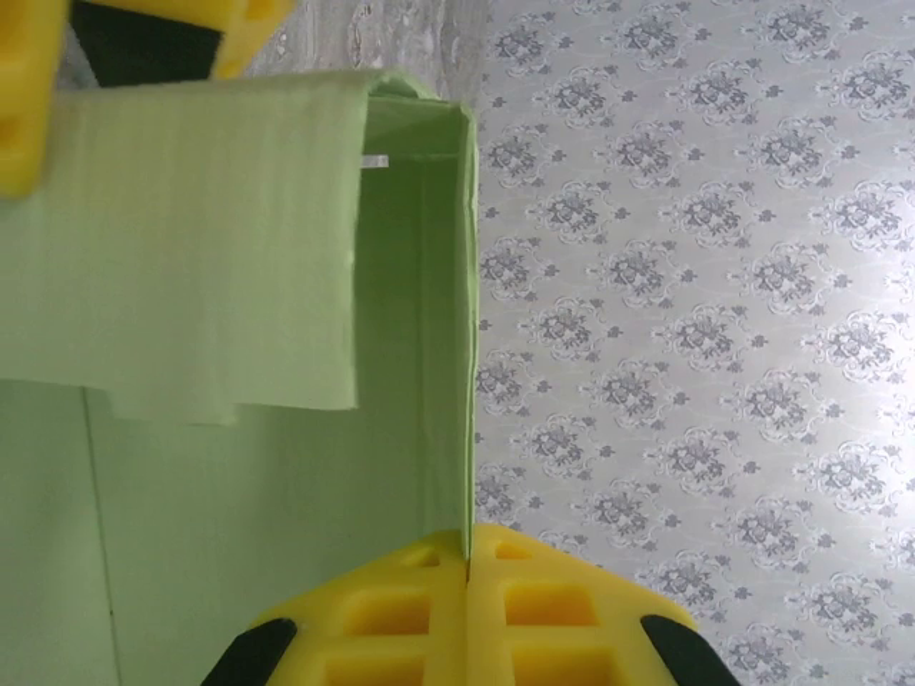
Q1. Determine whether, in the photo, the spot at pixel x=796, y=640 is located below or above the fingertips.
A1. below

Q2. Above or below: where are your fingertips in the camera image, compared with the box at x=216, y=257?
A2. below

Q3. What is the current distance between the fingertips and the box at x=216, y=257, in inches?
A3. 2.4

